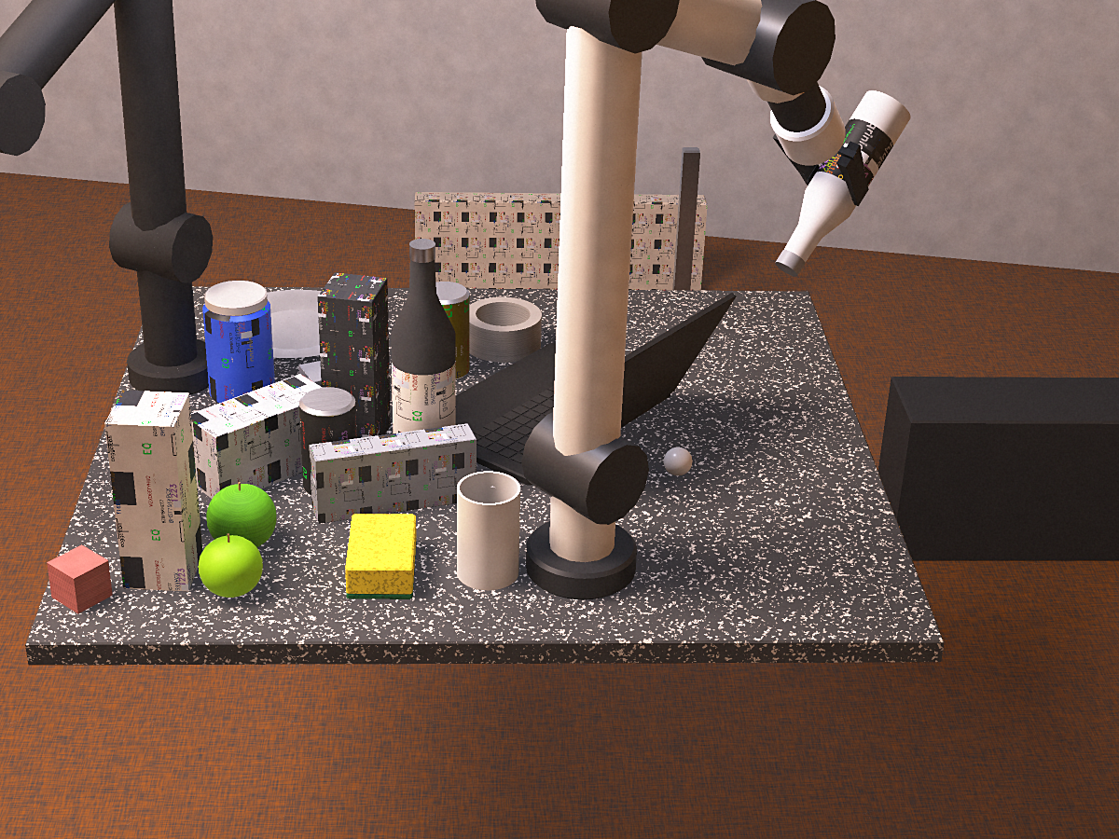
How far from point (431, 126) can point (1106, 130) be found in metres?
1.772

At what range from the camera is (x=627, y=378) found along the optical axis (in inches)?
82.91

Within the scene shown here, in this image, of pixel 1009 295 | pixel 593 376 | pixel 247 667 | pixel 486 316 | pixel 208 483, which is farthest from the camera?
pixel 1009 295

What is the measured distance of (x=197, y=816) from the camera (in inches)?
108.62

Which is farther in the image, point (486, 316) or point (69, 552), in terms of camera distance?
point (486, 316)

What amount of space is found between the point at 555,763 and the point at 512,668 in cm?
26.0

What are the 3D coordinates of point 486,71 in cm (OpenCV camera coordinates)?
(-19.5, -92.7, 466.5)

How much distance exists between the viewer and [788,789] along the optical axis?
9.365 ft

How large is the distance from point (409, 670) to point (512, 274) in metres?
1.563

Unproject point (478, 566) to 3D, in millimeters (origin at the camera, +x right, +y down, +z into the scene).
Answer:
(-89, 161, 1926)

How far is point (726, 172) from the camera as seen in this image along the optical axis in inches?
184.96

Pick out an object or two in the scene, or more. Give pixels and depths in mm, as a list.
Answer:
- box (250, 437): 2064 mm

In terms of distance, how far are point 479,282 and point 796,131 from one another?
102.25 inches

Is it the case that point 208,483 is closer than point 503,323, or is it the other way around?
point 208,483

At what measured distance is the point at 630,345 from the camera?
8.095ft

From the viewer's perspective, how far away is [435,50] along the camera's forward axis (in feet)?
15.286

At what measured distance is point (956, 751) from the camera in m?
2.948

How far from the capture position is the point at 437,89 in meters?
4.711
